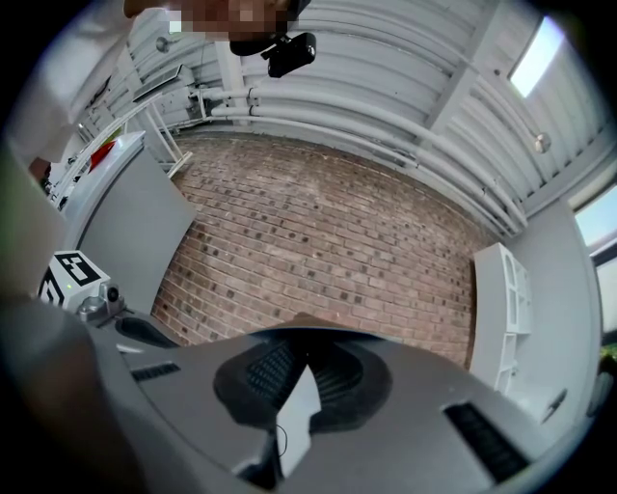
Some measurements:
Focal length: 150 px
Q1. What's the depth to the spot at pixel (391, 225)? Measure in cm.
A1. 94.2

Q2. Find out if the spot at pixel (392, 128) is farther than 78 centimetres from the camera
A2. yes

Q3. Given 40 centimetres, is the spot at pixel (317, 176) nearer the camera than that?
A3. no

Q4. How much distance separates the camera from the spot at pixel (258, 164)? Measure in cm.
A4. 104.6

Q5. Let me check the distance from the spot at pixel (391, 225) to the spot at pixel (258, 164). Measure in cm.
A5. 111.3

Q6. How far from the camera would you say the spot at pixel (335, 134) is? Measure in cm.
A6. 105.0

